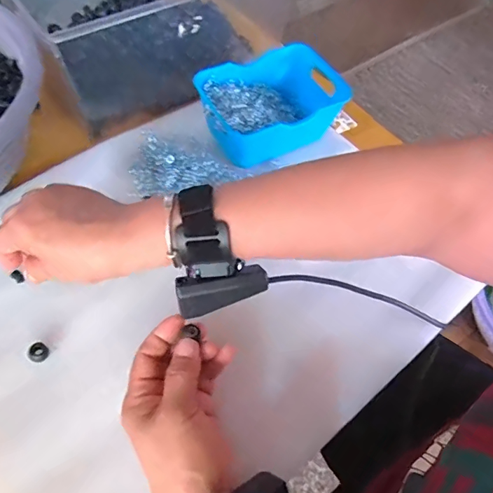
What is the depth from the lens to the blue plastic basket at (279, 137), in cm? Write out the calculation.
Edge pixels: (208, 128), (345, 81)
Physical span across the line of sight ~ 16.4 cm
Apparent span = sqrt((345 - 208)**2 + (128 - 81)**2) = 145 px
Focal length ~ 440 px
Distance from the camera = focal length * physical span / apparent span = 440 * 16.4 / 145 = 49.8 cm
